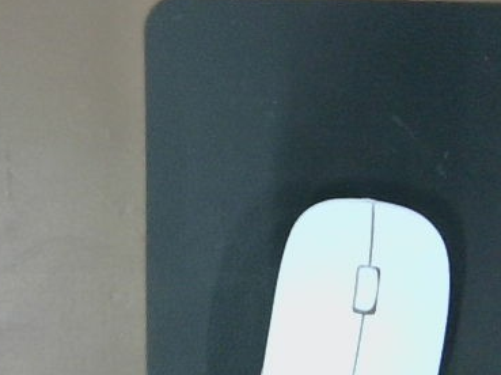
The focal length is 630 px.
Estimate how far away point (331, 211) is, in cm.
20.5
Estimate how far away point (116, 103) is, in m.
0.211
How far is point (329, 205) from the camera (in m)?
0.205
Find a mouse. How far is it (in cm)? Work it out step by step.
Pixel: (359, 317)
Opposite edges: (268, 336), (439, 365)
Size in pixels = sqrt((439 - 268)^2 + (365 - 336)^2) = 173 px
Actual size ≈ 5.8 cm
Distance = focal length * actual size / size in pixels = 630 * 5.8 / 173 = 21.1 cm
